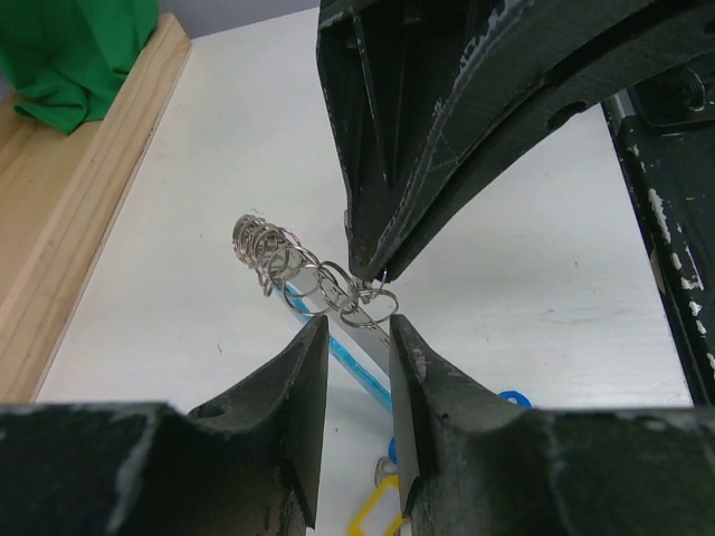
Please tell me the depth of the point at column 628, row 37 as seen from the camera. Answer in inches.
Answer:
Roughly 3.1 in from the viewpoint.
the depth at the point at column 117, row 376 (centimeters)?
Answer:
34.6 cm, roughly.
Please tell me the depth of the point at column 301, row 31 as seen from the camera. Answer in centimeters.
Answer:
Looks like 57.0 cm.
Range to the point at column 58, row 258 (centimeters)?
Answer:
It's roughly 39.0 cm from the lens.
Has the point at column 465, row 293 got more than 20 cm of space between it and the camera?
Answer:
yes
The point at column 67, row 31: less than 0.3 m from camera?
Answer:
no
